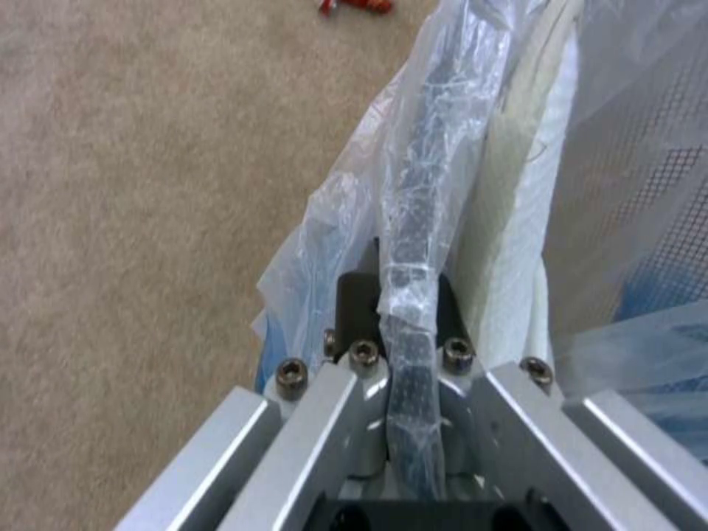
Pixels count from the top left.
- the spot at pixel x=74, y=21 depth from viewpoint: 45.0 cm
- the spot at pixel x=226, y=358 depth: 36.4 cm
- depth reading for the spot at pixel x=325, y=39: 50.7 cm
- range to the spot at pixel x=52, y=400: 32.8 cm
